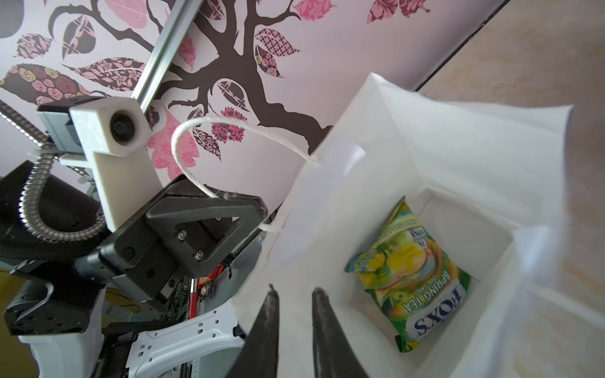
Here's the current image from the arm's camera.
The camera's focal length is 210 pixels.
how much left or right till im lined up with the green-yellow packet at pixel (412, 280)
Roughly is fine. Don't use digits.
Six inches to the right.

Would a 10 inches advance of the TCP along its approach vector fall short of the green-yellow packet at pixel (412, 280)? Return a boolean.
False

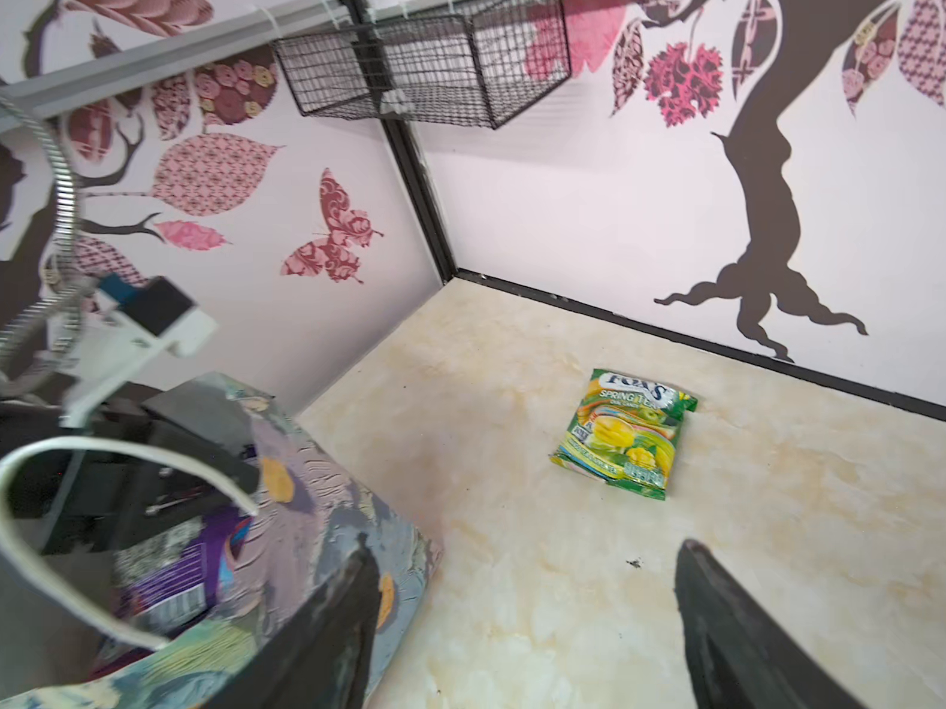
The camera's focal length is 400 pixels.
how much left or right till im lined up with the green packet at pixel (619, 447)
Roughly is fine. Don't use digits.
Four inches to the right.

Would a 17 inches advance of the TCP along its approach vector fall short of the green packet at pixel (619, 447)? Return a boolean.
False

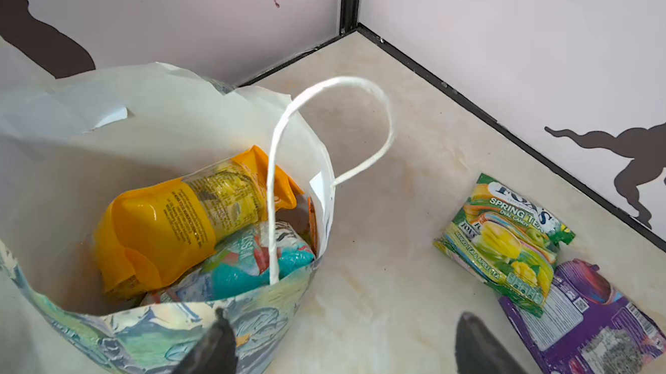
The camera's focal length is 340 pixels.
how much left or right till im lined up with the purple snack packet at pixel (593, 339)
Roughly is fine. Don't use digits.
Eleven inches to the right.

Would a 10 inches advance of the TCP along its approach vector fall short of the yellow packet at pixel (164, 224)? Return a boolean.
False

